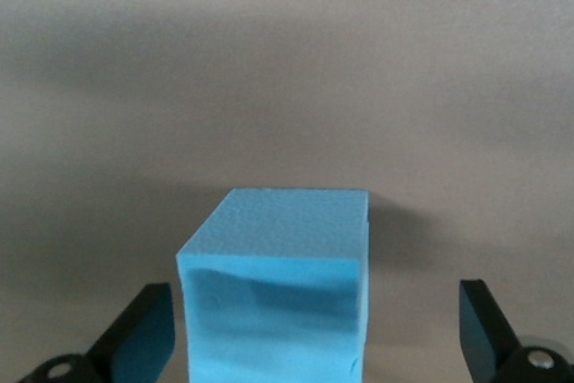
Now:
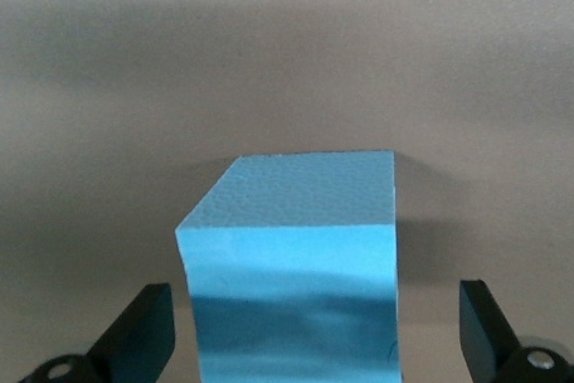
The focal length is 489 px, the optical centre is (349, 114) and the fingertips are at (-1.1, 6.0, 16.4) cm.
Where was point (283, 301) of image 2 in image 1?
[264, 320]
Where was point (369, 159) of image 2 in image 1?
[346, 197]
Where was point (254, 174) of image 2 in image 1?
[245, 207]
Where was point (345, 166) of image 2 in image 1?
[324, 204]
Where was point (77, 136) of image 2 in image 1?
[77, 147]
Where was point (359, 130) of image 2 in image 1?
[345, 162]
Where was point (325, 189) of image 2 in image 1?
[305, 224]
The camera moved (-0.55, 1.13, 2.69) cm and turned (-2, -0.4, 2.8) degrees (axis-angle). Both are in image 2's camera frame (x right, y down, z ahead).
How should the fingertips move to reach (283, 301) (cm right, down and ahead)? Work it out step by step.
Match in image 1: (264, 320)
Lens distortion: small
With the camera's turn undone = (264, 320) rotated by (2, 0.4, -2.8) degrees = (278, 304)
Shift in x = 278 - 283 = -5 px, too small to triangulate
Depth ≈ 13.0 cm
Right of the camera = (x - centre x) * depth / focal length = (283 - 349) * 13.0 / 489 = -1.8 cm
Down from the camera = (y - centre y) * depth / focal length = (301 - 114) * 13.0 / 489 = 5.0 cm
Offset = (right, down, depth) - fingertips = (-1.8, 5.0, 13.0) - (-1.1, 6.0, 16.4) = (-0.7, -1.0, -3.4) cm
Between the fingers? maybe
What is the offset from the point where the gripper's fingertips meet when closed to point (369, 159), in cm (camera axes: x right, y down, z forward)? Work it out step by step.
Match in image 1: (346, 197)
Lens distortion: small
With the camera's turn undone = (346, 197) rotated by (2, 0.4, -2.8) degrees = (353, 180)
Shift in y = 180 - 159 = 21 px
Pixels from centre = 180 - 114 = 66 px
Depth = (focal length * move down - pixels from centre * move ahead) / shift = (489 * 1.13 - 66 * 2.69) / 21 = (552.57 - 177.54) / 21 = 375.03 / 21 = 17.9 cm
Right of the camera = (x - centre x) * depth / focal length = (369 - 349) * 17.9 / 489 = 0.7 cm
Down from the camera = (y - centre y) * depth / focal length = (159 - 114) * 17.9 / 489 = 1.6 cm
Offset = (right, down, depth) - fingertips = (0.7, 1.6, 17.9) - (-1.1, 6.0, 16.4) = (1.8, -4.4, 1.5) cm
Between the fingers? no
